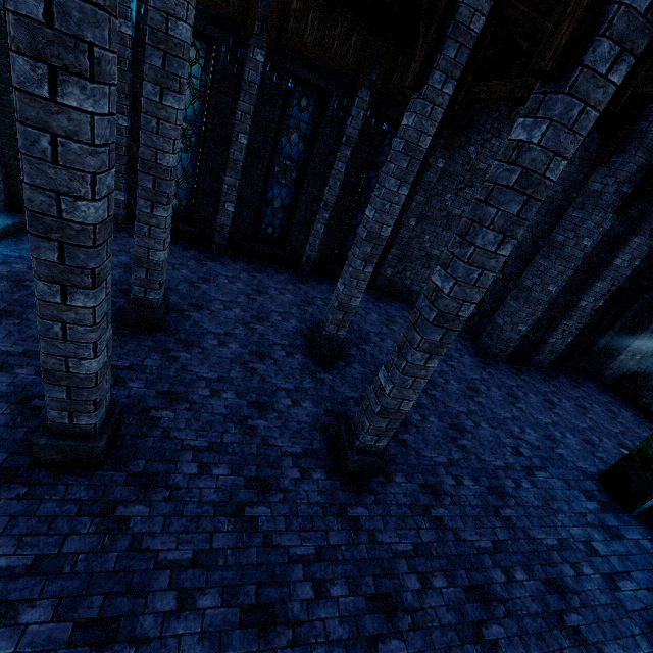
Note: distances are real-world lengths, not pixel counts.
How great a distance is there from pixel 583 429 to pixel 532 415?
5.92 feet

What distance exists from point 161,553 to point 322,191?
995 centimetres

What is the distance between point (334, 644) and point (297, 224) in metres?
10.2

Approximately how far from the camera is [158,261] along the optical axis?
19.4 ft

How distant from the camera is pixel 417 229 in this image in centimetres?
1167

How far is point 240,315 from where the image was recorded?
820 centimetres

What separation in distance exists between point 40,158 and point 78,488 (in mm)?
3610

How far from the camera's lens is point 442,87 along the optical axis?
5.26 meters

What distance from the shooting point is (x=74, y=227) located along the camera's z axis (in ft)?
8.71

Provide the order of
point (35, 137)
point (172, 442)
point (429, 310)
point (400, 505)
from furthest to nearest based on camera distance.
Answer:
point (400, 505)
point (172, 442)
point (429, 310)
point (35, 137)

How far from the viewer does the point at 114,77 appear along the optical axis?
2479 millimetres

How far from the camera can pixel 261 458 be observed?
507 centimetres

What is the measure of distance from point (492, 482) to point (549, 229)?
26.7 feet

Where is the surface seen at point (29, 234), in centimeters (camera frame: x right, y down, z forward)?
(-242, -75, 266)

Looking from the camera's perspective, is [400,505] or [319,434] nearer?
[400,505]

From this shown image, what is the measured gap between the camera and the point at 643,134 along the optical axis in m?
8.05

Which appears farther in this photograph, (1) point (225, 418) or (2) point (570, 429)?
(2) point (570, 429)

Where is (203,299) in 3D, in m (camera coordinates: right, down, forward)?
(-3.10, -0.68, 8.23)

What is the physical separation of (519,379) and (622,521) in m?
4.64

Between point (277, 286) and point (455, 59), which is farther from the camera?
point (277, 286)

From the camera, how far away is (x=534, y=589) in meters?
4.81

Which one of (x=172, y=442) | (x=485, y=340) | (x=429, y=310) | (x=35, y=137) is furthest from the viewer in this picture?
(x=485, y=340)

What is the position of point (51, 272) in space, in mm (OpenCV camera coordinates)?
(-2379, -463, 2824)
